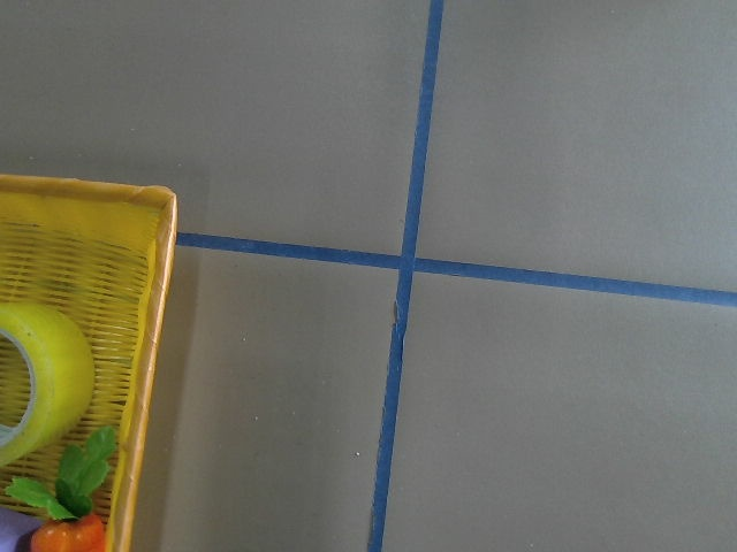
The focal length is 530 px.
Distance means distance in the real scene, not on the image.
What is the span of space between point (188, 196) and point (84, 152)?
3.51 inches

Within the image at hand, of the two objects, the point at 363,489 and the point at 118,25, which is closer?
the point at 363,489

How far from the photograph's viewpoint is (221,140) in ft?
1.332

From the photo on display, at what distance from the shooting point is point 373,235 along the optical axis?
396 millimetres

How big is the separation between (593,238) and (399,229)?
5.60 inches

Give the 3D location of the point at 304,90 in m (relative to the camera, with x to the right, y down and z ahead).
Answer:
(-0.050, -0.141, 0.407)

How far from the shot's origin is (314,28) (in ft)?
1.348

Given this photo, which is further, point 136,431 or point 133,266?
point 133,266

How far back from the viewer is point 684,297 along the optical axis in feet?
1.261

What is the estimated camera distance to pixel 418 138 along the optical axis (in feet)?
1.315

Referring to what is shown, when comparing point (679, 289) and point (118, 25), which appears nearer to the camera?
point (679, 289)

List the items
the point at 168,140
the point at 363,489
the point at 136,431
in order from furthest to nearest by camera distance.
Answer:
the point at 168,140 → the point at 363,489 → the point at 136,431

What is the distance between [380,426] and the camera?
0.384m

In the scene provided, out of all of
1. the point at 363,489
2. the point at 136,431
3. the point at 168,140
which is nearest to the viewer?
the point at 136,431

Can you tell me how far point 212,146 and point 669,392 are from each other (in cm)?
38.1

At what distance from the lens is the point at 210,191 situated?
40.3cm

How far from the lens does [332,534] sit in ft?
1.243

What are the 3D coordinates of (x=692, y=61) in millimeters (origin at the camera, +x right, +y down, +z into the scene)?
(242, -160, 398)

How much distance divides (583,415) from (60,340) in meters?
0.366

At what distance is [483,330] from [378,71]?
211 millimetres

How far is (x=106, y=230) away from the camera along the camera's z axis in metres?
0.377

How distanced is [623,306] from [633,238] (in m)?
0.050

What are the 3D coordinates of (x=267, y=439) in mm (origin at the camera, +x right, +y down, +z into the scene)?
(-74, 120, 386)
